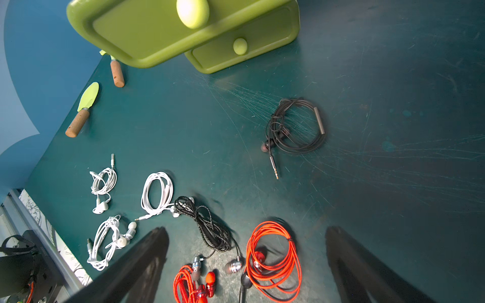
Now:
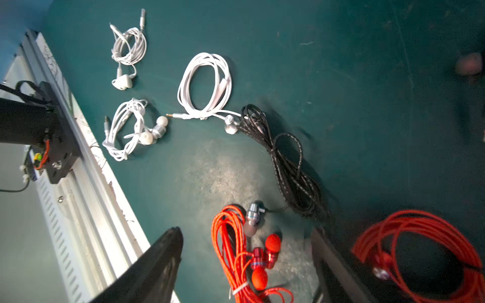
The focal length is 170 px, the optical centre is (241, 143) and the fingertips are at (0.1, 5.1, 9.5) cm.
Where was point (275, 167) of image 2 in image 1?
[199, 227]
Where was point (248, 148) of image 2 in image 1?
[188, 222]
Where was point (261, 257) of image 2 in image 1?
[204, 290]
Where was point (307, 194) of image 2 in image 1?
[218, 236]
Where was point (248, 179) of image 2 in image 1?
[191, 242]
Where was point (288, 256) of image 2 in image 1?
[222, 283]
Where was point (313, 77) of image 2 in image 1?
[212, 169]
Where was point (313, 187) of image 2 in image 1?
[221, 230]
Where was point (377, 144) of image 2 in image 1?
[246, 194]
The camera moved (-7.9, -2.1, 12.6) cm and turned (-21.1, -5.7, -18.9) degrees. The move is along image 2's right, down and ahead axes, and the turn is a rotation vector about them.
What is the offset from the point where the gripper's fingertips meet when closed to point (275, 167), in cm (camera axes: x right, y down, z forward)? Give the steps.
Same point in image 1: (199, 227)
Lens distortion: small
Without the rotation = (199, 227) rotated by (21.1, 5.7, 18.9) degrees = (207, 145)
Shift in x = 207 - 275 = -68 px
Pixels from centre = 207 - 241 = -34 px
Depth = (focal length * move right - pixels from centre * move ahead) / shift = (170 * (-7.9) - (-34) * 12.6) / (-68) = (-1343 - (-428.4)) / (-68) = -914.6 / (-68) = 13.5 cm
Right of the camera ~ 2.7 cm
Down from the camera ~ 1.7 cm
From the fingertips = (right, down, depth) - fingertips = (2.7, 1.7, 13.5) - (0.1, 5.1, 9.5) = (2.6, -3.4, 4.0) cm
If I closed now, would that point be between the fingertips? no
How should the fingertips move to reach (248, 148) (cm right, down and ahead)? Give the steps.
Same point in image 1: (188, 222)
Lens distortion: small
Without the rotation = (188, 222) rotated by (21.1, 5.7, 18.9) degrees = (199, 138)
Shift in x = 199 - 248 = -49 px
Pixels from centre = 199 - 241 = -42 px
Depth = (focal length * move right - pixels from centre * move ahead) / shift = (170 * (-7.9) - (-42) * 12.6) / (-49) = (-1343 - (-529.2)) / (-49) = -813.8 / (-49) = 16.6 cm
Right of the camera = (x - centre x) * depth / focal length = (248 - 241) * 16.6 / 170 = 0.7 cm
Down from the camera = (y - centre y) * depth / focal length = (148 - 143) * 16.6 / 170 = 0.5 cm
From the fingertips = (right, down, depth) - fingertips = (0.7, 0.5, 16.6) - (0.1, 5.1, 9.5) = (0.6, -4.6, 7.1) cm
If I closed now, would that point be between the fingertips? no
